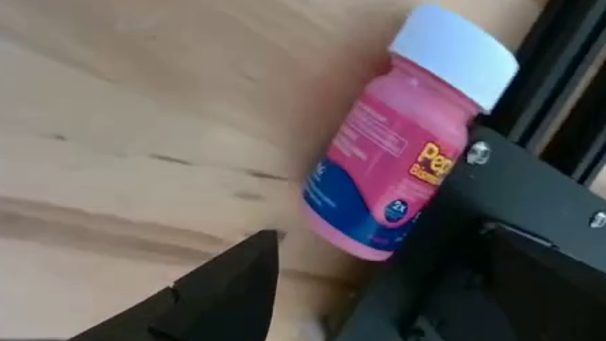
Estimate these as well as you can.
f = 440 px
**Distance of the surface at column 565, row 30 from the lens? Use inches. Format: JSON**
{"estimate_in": 6.2}

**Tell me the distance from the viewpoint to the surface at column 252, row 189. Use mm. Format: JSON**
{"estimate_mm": 156}

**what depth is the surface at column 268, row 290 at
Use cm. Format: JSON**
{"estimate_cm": 9.7}

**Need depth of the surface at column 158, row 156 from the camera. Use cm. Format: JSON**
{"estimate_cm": 14.0}

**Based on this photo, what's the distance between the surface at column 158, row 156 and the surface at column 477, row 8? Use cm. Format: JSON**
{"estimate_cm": 12.2}

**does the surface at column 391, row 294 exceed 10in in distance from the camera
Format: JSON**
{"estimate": false}

